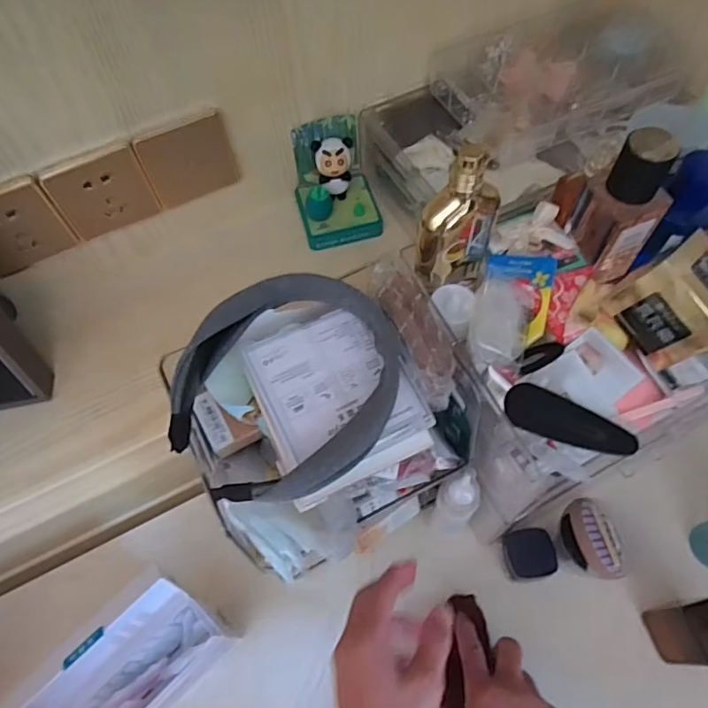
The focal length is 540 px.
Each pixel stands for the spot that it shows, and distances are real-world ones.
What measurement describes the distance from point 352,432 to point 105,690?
11.64 inches

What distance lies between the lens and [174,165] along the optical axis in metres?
0.526

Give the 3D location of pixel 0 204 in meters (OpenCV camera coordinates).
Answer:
(-0.308, -0.130, 0.473)

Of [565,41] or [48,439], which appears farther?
[565,41]

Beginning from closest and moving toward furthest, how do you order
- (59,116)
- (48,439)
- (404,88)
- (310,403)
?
(310,403) → (59,116) → (48,439) → (404,88)

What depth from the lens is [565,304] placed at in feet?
1.296

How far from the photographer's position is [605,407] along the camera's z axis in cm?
37.2

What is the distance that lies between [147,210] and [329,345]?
0.290m

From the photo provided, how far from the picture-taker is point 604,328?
0.401 metres

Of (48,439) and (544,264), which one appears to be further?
(48,439)

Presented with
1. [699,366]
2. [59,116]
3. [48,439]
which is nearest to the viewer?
[699,366]

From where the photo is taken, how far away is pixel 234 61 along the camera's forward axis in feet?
1.576

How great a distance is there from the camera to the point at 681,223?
0.401 m

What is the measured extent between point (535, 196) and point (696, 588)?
409mm

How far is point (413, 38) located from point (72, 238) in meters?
0.398

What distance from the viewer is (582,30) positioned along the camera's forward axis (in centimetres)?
58.1

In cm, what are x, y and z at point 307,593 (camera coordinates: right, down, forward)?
(-4.6, 23.5, 53.2)

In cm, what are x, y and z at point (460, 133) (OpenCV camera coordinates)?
(11.4, -23.6, 58.0)

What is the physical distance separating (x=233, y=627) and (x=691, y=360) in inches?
18.05

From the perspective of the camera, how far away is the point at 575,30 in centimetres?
58.2

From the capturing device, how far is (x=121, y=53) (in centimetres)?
43.1

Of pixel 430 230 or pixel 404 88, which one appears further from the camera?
pixel 404 88

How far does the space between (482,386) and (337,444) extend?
0.397 ft
